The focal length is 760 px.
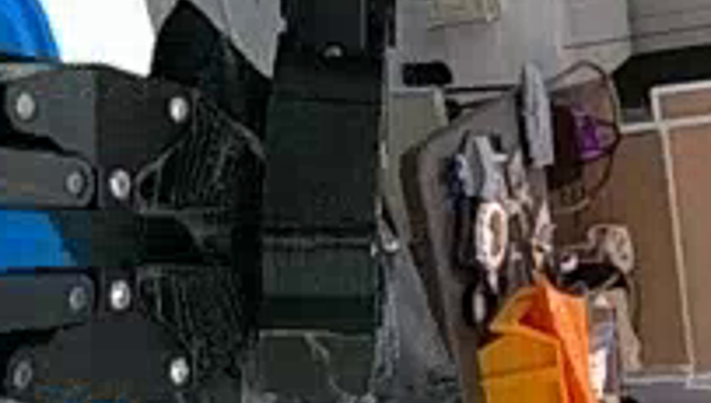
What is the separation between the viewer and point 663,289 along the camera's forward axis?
332.7cm

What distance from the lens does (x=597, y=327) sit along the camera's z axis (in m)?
1.58

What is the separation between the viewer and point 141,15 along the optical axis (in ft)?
2.06

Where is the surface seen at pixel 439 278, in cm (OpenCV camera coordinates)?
(13.6, 12.3, 120.9)

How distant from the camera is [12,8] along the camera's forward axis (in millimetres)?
436

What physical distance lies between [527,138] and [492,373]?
64.2 centimetres

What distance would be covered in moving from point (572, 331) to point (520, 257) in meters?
0.23

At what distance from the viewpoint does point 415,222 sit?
1198mm

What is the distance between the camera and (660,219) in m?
3.27

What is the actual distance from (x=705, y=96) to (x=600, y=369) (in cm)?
210.2

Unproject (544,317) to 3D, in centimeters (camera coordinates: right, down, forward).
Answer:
(32.7, 20.1, 127.9)

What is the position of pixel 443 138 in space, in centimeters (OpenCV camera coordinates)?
(14.6, -10.2, 124.2)

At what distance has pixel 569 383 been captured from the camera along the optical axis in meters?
1.28

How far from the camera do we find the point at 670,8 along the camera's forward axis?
532.4cm

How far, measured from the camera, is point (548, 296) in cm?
127.2
